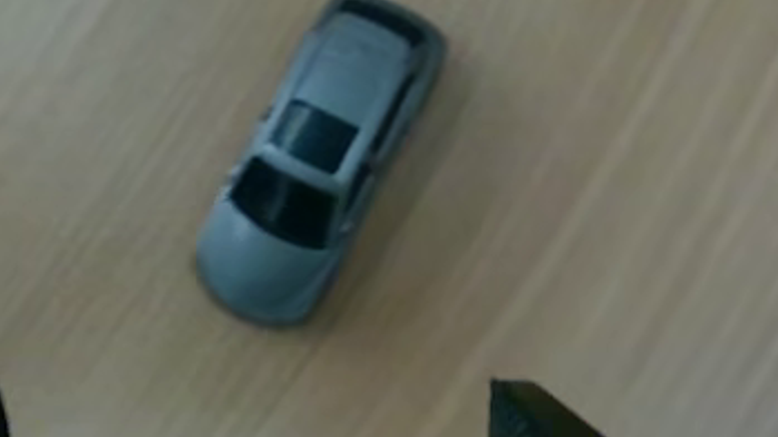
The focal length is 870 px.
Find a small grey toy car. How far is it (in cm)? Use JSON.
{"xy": [290, 204], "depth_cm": 15.7}
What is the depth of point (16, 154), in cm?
18.0
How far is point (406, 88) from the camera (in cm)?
15.9
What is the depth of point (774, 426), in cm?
16.7
